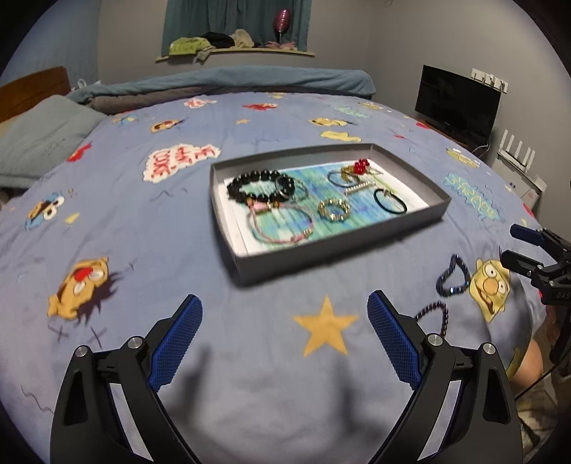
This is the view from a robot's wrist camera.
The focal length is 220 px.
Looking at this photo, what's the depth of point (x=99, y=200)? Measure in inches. ~10.2 inches.
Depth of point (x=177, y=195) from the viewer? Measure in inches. ~11.0 inches.
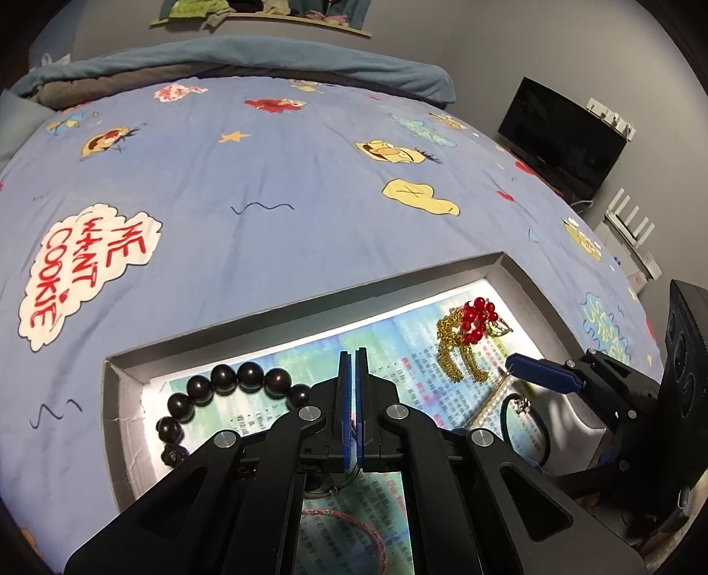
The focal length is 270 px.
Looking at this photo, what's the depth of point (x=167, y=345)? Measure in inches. ~4.2 inches.
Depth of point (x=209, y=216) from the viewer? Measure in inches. ~8.1 inches.
